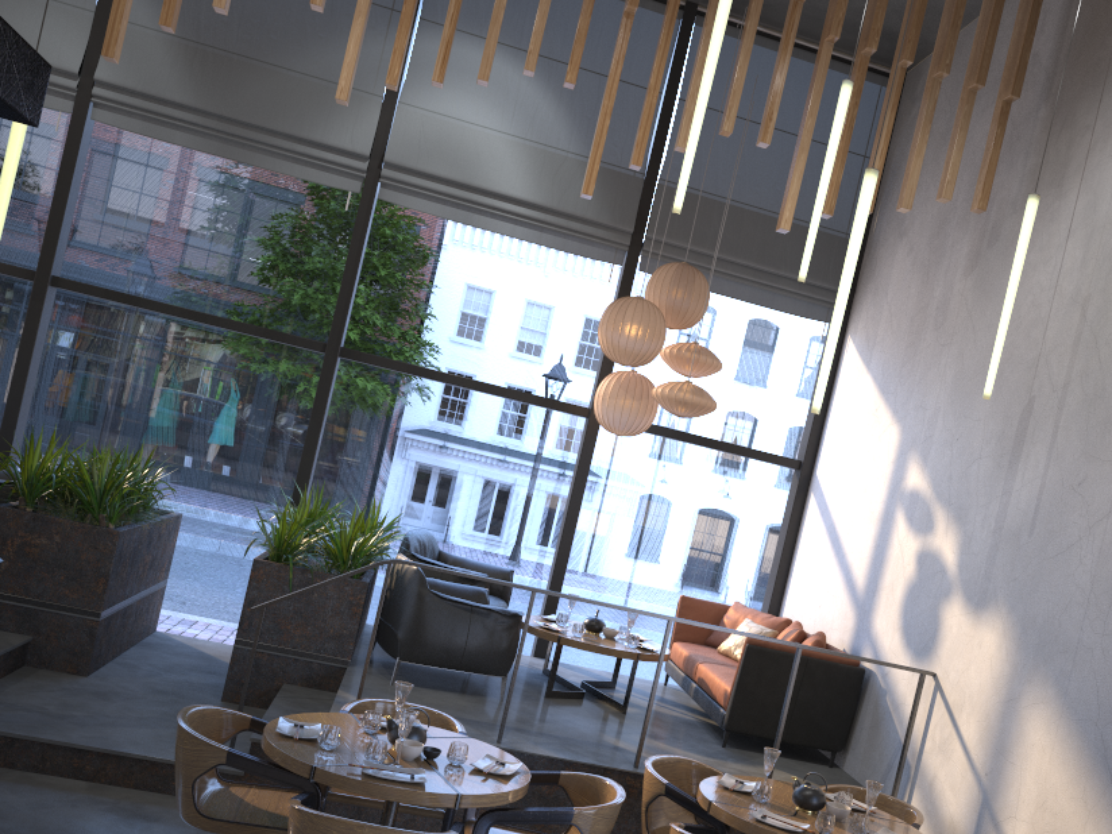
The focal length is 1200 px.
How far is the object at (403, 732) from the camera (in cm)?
469.9
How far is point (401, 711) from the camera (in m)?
5.148
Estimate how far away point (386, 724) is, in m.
5.304
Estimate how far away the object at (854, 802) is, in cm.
588.8
